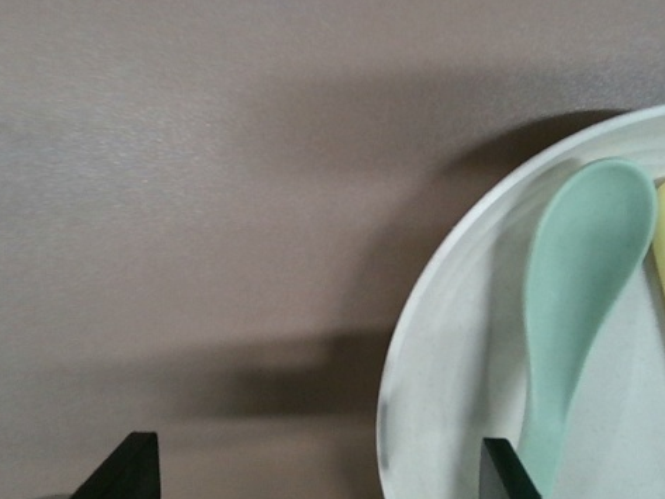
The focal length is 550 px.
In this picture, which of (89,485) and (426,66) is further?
(426,66)

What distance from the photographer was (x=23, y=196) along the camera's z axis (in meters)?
0.178

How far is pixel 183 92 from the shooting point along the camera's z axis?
0.569ft

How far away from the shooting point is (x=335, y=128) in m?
0.177

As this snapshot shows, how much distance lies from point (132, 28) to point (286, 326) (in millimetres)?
106

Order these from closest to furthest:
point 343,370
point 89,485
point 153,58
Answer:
point 89,485
point 153,58
point 343,370

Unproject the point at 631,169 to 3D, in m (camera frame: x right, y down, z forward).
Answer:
(0.090, -0.024, 0.160)

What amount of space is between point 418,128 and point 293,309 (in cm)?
7.4

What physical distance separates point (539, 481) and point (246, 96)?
0.162 metres

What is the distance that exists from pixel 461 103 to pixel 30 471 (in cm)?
19.6

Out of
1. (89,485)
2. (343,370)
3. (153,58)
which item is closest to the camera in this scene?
(89,485)

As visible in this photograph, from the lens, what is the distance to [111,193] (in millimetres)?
178

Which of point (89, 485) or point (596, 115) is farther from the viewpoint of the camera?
point (596, 115)

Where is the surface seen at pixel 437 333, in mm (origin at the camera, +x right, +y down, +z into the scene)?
(36, 29, 183)

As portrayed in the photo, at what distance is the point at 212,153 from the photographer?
177 mm

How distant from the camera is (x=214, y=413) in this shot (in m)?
0.193

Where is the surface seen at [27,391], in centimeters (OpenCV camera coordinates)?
(-10.5, 4.9, 18.9)

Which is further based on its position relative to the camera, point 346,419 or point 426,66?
point 346,419

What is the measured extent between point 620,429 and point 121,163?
0.199 meters

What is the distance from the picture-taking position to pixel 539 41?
0.173 metres

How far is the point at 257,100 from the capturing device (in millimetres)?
174

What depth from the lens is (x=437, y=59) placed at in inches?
6.83
